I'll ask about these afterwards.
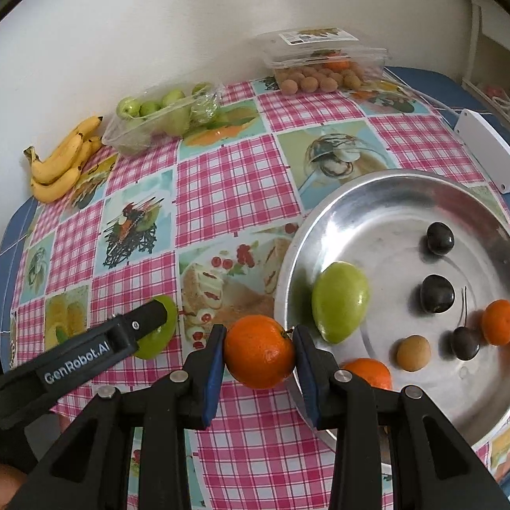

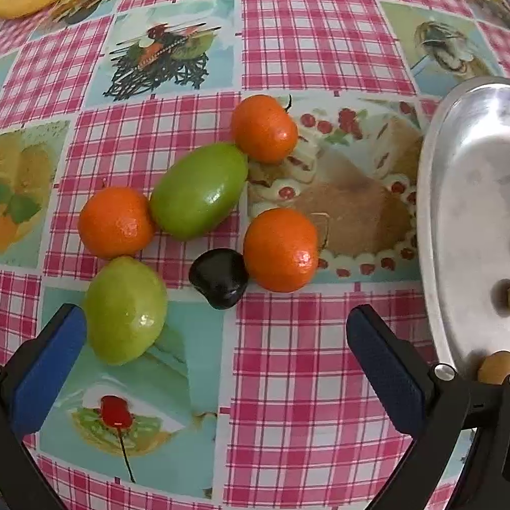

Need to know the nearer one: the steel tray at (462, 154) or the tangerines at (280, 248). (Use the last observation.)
tangerines
